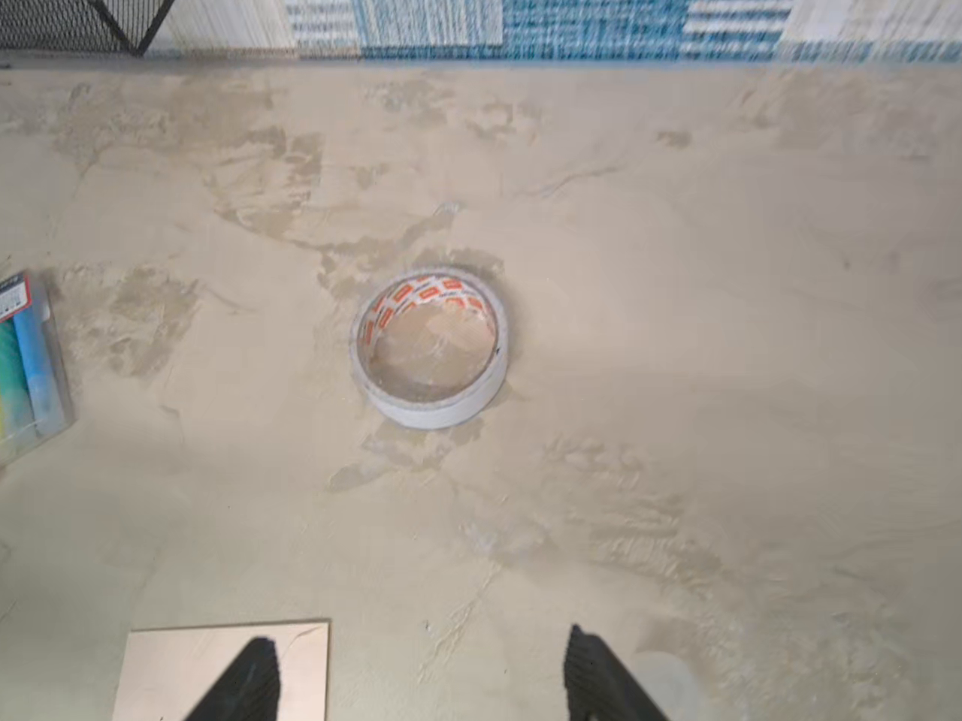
Someone directly behind the camera, looking where it looks, wants to face the envelope @ (x=172, y=680). Should they turn left or right?
left
In a left-to-right mirrored copy of this picture, which half holds the envelope @ (x=172, y=680): left or right?
right
Trimming the image from the top edge downward, which of the tape roll @ (x=430, y=346) or the envelope @ (x=172, y=680) stays visible longer?
the envelope
